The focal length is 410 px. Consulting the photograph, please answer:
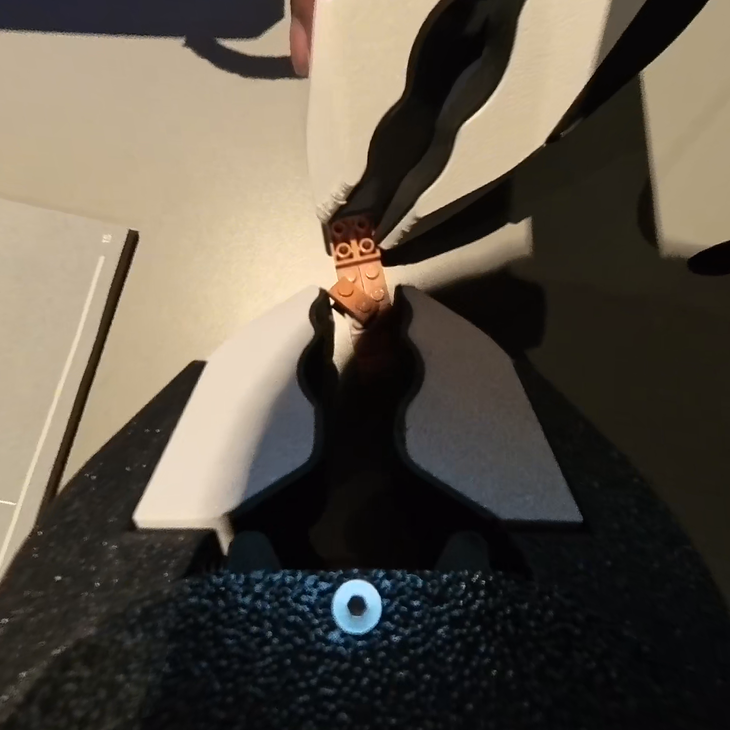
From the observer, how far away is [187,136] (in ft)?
0.477

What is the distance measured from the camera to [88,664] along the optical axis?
0.156 ft

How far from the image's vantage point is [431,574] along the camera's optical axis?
5.5 cm

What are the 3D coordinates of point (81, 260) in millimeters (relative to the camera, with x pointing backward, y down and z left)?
(-137, -36, 97)

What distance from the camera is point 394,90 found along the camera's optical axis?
9.5cm

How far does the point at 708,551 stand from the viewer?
5.66 inches

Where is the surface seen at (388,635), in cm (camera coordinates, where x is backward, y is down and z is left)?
(-5.0, 3.0, -0.3)

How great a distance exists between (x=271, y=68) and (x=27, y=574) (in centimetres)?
16.8

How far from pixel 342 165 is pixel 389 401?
76 mm

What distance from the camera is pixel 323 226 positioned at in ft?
0.477

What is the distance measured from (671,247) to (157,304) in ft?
0.613

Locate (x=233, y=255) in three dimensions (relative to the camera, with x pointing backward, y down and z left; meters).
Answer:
(-0.143, -0.040, 0.047)

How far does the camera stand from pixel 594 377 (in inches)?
5.74

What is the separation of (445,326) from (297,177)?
85 millimetres

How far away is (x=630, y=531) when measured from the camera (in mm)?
64

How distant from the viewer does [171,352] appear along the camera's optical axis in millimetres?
141

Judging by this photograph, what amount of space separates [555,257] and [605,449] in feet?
0.310

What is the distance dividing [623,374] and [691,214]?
0.068 m
